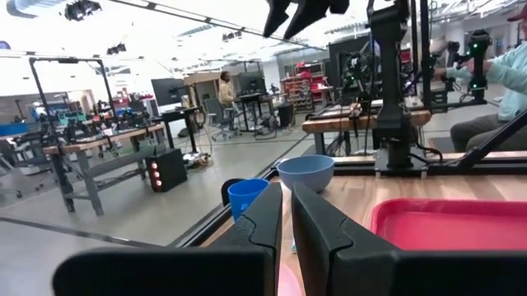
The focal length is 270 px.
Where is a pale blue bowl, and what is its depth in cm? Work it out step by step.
Pixel: (314, 173)
Opposite edges: (279, 173), (333, 173)
Size in pixels = 333 - 279 = 54 px
True size ~ 13.5 cm
Distance = focal length * true size / size in pixels = 270 * 13.5 / 54 = 67.5 cm
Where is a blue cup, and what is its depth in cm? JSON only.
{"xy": [240, 200], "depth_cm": 51.8}
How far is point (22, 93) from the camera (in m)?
4.081
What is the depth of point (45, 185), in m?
4.404
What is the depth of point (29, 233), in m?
2.905
